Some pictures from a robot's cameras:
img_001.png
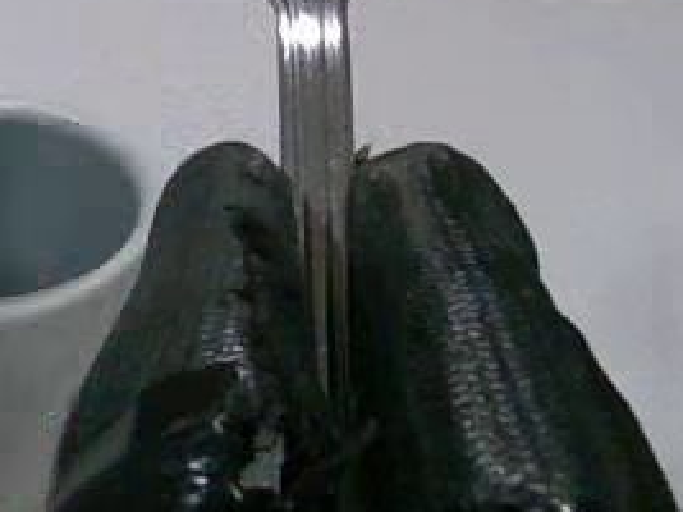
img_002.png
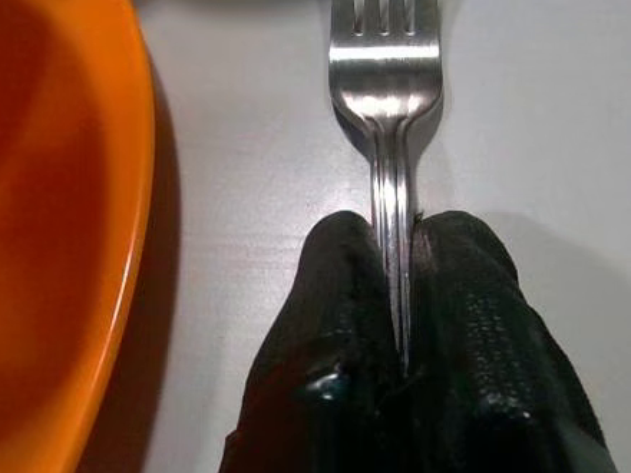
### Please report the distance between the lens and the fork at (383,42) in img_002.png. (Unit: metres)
0.119 metres.

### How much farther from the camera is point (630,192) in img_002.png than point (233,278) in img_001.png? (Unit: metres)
0.032 metres.

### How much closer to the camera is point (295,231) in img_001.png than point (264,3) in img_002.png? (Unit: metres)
0.046 metres.

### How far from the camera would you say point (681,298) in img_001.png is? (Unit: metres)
0.379 metres.

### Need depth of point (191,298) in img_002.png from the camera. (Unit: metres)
0.111 metres.

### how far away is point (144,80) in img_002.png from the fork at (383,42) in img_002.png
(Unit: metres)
0.049 metres.

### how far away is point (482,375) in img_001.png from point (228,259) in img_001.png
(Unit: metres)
0.019 metres.

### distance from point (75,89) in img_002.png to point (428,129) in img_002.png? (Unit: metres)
0.072 metres.

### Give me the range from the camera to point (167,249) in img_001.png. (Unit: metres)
0.078 metres.

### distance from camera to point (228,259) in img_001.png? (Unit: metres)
0.073 metres.

